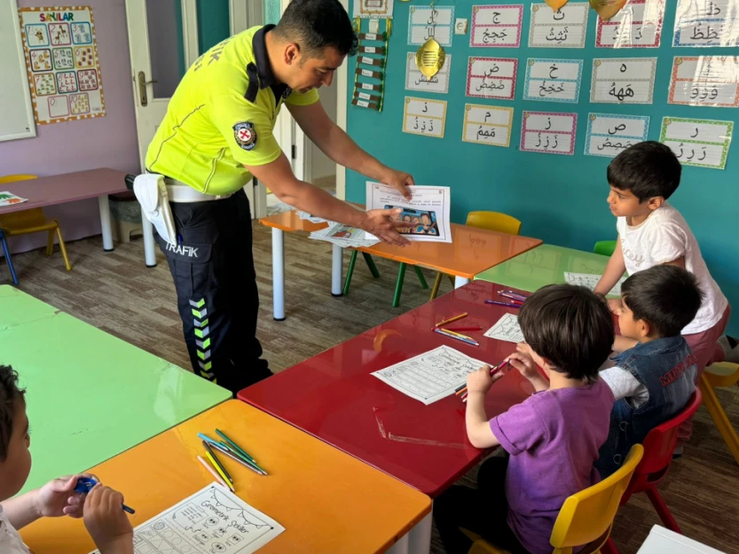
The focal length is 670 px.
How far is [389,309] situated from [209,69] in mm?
2306

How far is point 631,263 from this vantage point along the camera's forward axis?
2.43 meters

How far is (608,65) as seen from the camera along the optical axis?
3.88 m

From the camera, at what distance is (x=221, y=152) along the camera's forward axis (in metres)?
2.21

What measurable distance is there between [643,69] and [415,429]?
2.98 m

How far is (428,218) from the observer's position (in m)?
2.85

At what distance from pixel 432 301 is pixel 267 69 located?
3.17 feet

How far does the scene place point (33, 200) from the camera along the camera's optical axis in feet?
13.4

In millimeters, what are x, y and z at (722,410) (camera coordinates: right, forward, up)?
(1356, 2691, -516)

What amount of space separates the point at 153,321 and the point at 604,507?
9.72 ft

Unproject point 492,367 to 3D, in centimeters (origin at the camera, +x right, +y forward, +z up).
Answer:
(33, 185, -25)

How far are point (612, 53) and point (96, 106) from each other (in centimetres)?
370

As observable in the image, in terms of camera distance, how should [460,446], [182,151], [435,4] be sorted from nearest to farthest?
[460,446], [182,151], [435,4]

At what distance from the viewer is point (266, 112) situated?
84.7 inches

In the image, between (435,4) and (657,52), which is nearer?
(657,52)

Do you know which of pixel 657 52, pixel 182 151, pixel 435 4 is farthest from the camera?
pixel 435 4

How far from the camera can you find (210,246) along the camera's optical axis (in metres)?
2.33

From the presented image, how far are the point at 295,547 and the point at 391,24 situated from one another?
4.14 metres

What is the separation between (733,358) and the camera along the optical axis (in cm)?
280

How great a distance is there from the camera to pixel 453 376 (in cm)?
184

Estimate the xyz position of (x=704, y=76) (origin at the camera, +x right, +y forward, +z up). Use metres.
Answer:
(1.73, 3.61, 1.04)

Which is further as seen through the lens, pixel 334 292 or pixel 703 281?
pixel 334 292
